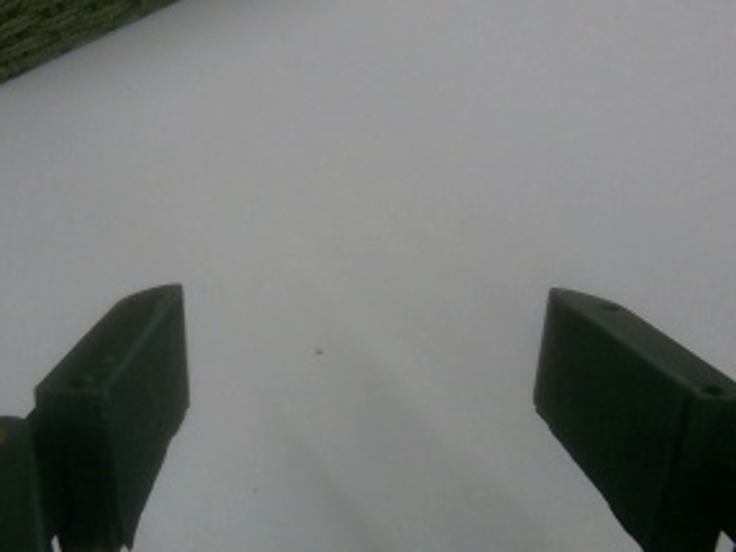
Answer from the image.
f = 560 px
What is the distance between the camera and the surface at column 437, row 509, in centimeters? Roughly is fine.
18 centimetres
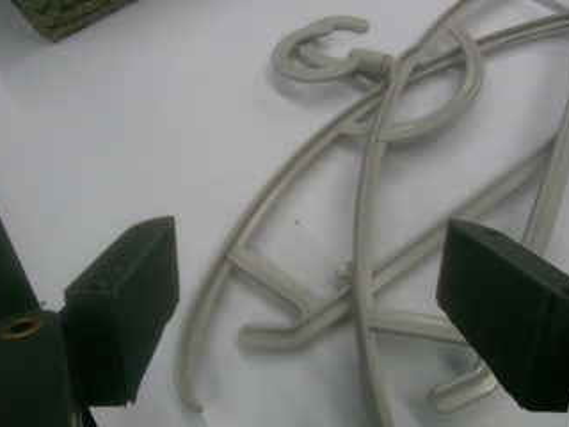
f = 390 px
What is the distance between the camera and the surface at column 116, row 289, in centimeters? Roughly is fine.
7 centimetres
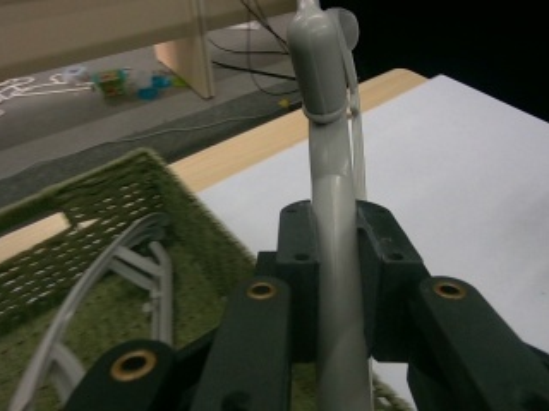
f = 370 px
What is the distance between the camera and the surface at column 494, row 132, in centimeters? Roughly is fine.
58 centimetres
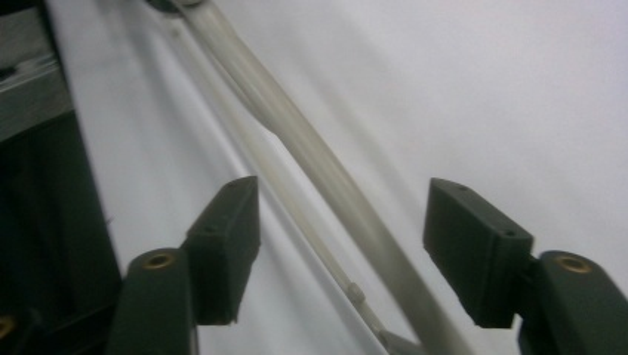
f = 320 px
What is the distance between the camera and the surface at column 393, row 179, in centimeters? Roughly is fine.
21 centimetres
